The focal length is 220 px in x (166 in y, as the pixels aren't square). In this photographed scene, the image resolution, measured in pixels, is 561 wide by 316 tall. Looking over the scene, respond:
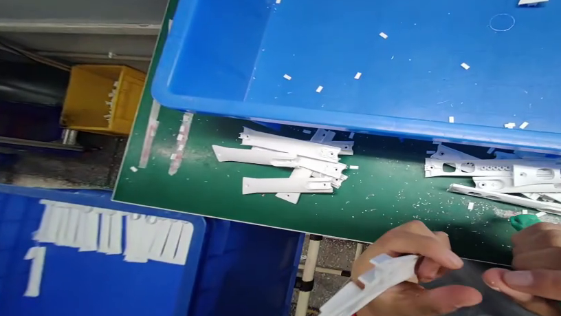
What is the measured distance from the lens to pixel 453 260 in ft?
0.26

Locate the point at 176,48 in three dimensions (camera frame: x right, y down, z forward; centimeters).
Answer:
(-7.4, -11.8, 26.1)

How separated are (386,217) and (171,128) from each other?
302 mm

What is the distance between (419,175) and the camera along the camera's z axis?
0.631 ft

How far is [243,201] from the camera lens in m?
0.30

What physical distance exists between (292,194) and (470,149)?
0.20m

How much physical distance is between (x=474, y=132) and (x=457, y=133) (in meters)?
0.01

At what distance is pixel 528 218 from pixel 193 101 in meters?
0.30

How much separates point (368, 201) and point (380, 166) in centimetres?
5.1

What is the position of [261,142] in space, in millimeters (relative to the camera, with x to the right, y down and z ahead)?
(-16, -20, 271)

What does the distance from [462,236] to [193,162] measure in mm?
330

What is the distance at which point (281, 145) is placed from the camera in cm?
25.7

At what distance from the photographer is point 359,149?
234mm

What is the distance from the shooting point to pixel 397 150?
21.0 centimetres

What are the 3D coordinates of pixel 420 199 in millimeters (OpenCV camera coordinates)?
(128, 51, 187)

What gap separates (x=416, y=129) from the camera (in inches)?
5.37

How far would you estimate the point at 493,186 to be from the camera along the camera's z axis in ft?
0.47

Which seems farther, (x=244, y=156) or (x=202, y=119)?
(x=202, y=119)

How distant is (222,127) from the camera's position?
0.34 m
